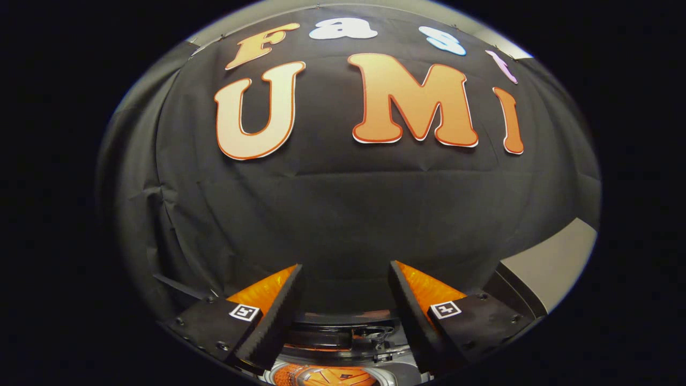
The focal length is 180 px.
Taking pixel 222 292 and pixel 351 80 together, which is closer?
pixel 351 80

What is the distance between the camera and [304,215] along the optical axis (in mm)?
449

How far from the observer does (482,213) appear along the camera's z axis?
1.439 ft

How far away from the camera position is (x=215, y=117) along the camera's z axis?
1.239ft

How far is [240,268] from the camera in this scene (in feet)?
1.824

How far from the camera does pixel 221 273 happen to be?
558 mm

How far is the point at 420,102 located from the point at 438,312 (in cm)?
46.5

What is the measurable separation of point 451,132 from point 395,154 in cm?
17.6

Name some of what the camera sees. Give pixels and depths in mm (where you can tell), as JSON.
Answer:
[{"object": "black cloth wall", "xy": [343, 214], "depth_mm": 444}, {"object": "washer", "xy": [349, 338]}, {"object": "pale grey panel", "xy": [551, 268]}]

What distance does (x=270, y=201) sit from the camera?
443mm

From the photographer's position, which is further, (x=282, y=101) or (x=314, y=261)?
(x=314, y=261)

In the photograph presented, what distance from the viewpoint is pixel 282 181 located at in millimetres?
423

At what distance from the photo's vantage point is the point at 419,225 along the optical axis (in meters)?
0.448

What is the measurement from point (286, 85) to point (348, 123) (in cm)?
21.2

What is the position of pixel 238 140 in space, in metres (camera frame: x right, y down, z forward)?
(-0.304, -0.189, 0.393)

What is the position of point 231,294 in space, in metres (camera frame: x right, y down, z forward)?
(-0.556, 0.519, 0.583)

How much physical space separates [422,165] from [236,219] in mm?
568
